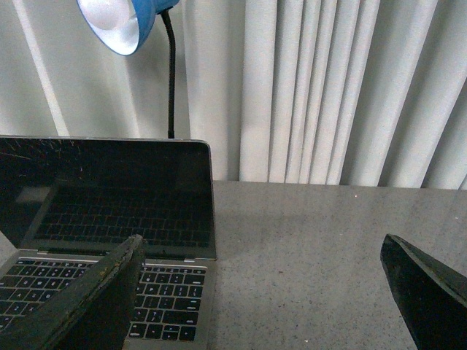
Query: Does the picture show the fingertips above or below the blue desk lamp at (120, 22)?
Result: below
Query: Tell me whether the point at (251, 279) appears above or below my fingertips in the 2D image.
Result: below
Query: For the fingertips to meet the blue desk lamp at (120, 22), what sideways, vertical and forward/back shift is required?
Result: 14.9 cm left / 5.9 cm up / 33.0 cm forward
